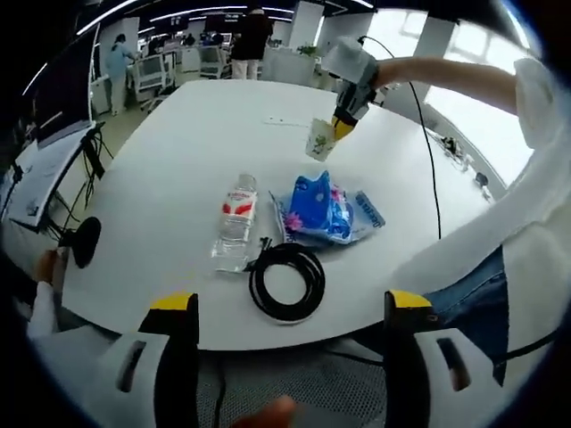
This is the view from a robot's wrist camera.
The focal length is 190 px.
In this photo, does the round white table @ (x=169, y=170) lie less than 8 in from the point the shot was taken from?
No

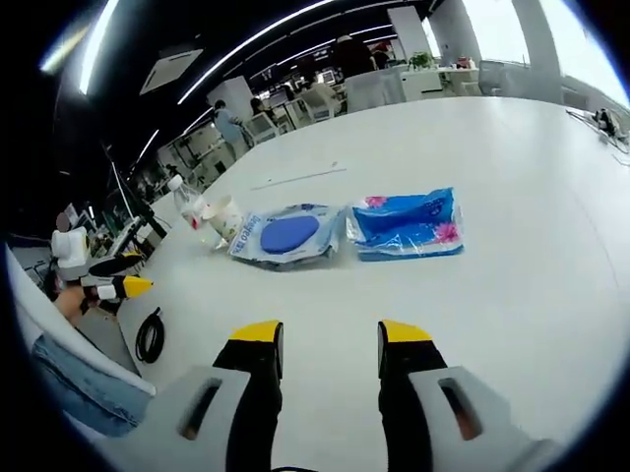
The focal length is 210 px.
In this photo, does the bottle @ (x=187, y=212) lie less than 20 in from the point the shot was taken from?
Yes

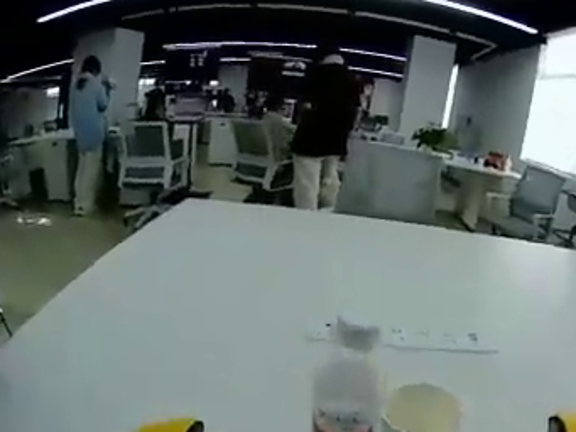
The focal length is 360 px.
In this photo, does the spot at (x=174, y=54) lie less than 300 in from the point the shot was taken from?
Yes

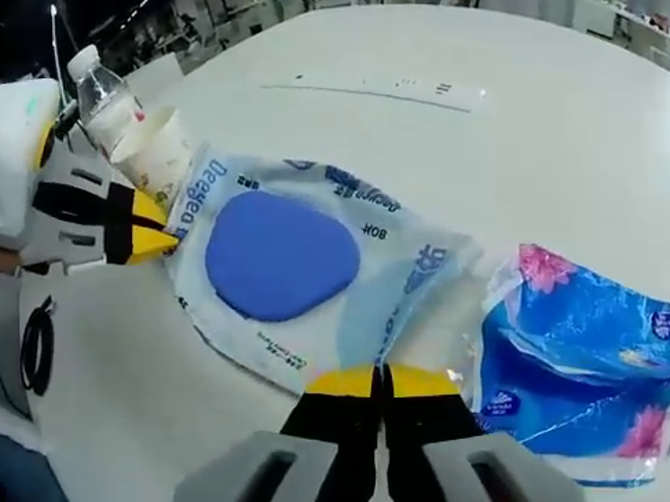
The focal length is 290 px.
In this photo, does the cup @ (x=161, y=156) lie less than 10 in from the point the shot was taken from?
Yes

